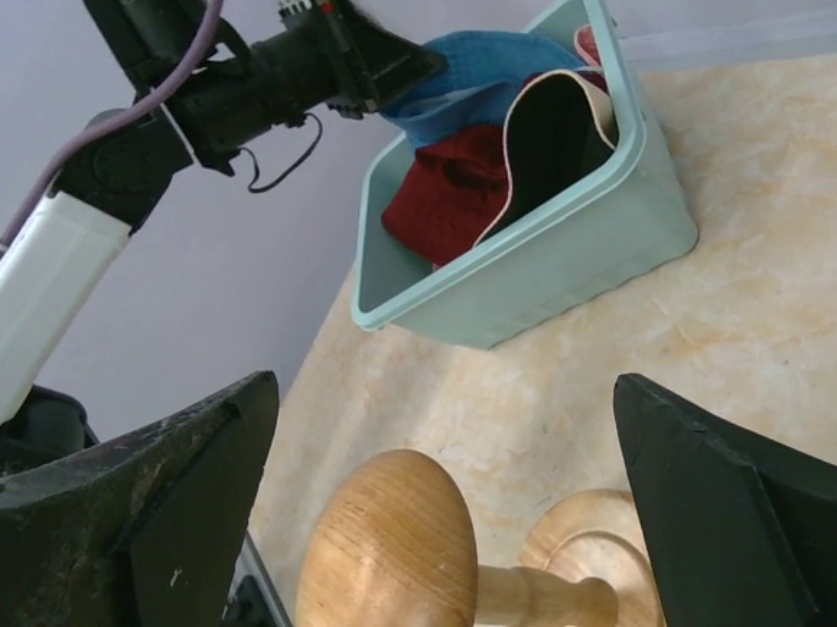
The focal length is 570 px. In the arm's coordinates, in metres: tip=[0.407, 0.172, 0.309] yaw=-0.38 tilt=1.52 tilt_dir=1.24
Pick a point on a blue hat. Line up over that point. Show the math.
Blue hat: pixel (492, 62)
Going straight down, the gripper lands at: (797, 550)
Gap right in the picture ≈ -0.069 m
Gap up in the picture ≈ 0.370 m
Picture right, in the arm's axes = (cos(yaw), sin(yaw)) = (cos(-0.38), sin(-0.38)) = (0.929, -0.371)
Picture up, in the arm's axes = (-sin(yaw), cos(yaw)) = (0.371, 0.929)
Move = gap right * picture right + gap up * picture up = -0.069 * (0.929, -0.371) + 0.370 * (0.371, 0.929) = (0.073, 0.369) m
New position = tip + move = (0.407, 0.172) + (0.073, 0.369) = (0.480, 0.541) m
Distance to move = sqrt(0.073^2 + 0.369^2) = 0.376 m
Already lined up (within 0.02 m)? 0.376 >= 0.02, so no
